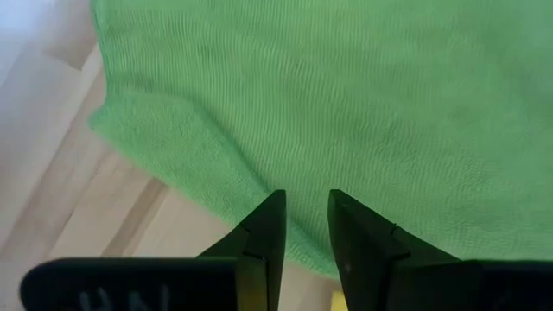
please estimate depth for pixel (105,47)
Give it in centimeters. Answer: 16.0 centimeters
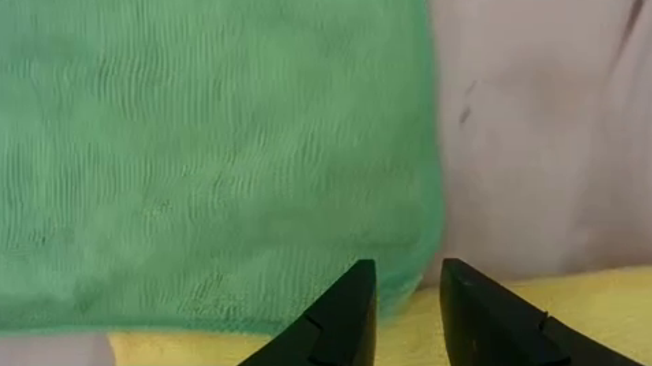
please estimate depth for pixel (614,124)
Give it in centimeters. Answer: 10.9 centimeters
